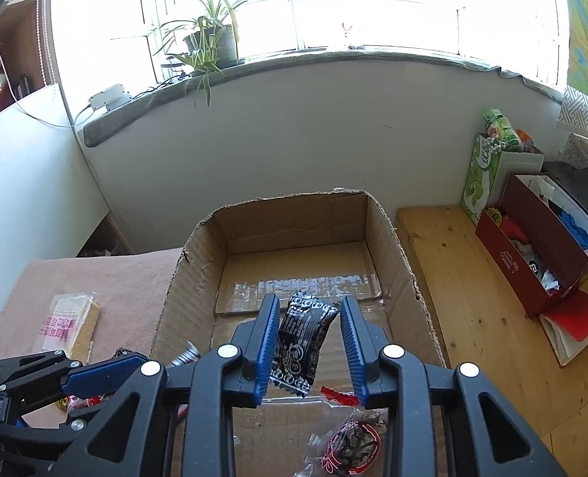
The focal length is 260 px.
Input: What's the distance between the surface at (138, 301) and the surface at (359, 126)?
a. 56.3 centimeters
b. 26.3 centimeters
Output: a
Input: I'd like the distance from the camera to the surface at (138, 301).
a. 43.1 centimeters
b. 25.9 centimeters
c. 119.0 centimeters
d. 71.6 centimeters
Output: b
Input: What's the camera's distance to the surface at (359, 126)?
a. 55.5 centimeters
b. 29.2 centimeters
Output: a
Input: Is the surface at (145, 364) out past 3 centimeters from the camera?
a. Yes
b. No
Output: a
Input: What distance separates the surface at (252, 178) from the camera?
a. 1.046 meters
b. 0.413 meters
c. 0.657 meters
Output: c
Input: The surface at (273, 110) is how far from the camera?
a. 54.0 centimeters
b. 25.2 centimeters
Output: a
